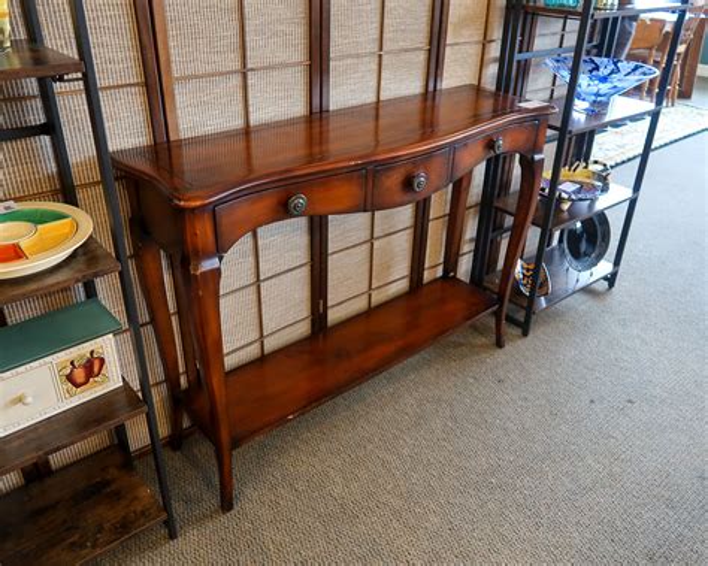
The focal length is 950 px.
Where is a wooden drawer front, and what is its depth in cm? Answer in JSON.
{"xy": [289, 205], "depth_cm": 244.4}
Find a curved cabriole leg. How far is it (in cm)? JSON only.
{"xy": [208, 338], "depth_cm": 245.2}
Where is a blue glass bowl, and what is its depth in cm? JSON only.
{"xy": [601, 79], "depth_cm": 334.6}
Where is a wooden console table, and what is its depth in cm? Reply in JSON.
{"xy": [317, 185], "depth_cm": 248.9}
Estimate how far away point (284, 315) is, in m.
3.081
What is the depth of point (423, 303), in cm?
342.4
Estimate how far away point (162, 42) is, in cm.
244.9
